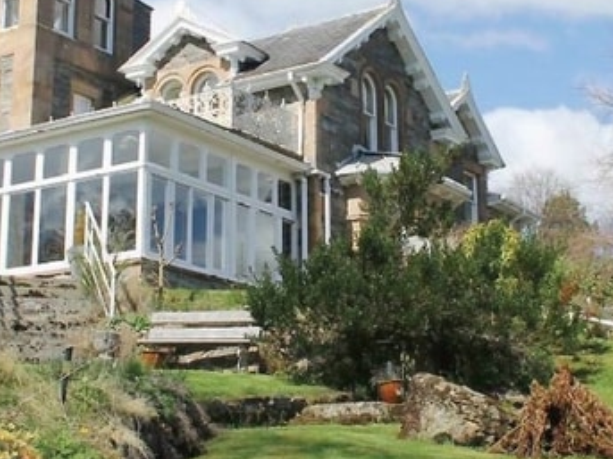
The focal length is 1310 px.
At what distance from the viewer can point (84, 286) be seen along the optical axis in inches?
821

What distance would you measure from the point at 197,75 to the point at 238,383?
1560cm

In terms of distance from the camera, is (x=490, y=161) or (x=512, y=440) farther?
(x=490, y=161)

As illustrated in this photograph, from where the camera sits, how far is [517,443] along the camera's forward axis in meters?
12.2

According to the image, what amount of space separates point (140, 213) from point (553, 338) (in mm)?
8764

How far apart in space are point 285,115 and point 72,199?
19.4 feet

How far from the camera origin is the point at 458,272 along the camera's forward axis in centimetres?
1710

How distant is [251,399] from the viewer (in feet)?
47.6

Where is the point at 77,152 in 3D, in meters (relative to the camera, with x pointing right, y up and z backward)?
(-4.55, 1.53, -26.04)

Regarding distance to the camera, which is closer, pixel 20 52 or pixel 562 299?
pixel 562 299

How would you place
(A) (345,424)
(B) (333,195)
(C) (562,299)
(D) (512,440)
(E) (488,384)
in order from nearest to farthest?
(D) (512,440), (A) (345,424), (E) (488,384), (C) (562,299), (B) (333,195)

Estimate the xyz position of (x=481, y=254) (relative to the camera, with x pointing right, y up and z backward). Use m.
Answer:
(2.44, -0.35, -18.39)

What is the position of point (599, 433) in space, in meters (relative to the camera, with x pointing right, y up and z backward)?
(2.66, -1.85, -12.07)

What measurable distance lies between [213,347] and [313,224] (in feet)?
33.1

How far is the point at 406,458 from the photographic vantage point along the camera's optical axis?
1154cm

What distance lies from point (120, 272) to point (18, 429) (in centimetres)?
1334

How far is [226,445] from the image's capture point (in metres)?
12.2

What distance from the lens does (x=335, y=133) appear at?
2952cm

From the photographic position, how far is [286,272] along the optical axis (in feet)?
57.3

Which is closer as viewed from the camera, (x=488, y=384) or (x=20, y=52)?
(x=488, y=384)

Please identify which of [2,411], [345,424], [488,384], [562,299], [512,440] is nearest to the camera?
[2,411]

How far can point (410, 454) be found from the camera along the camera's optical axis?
38.5 feet

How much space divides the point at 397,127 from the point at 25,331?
14511 millimetres
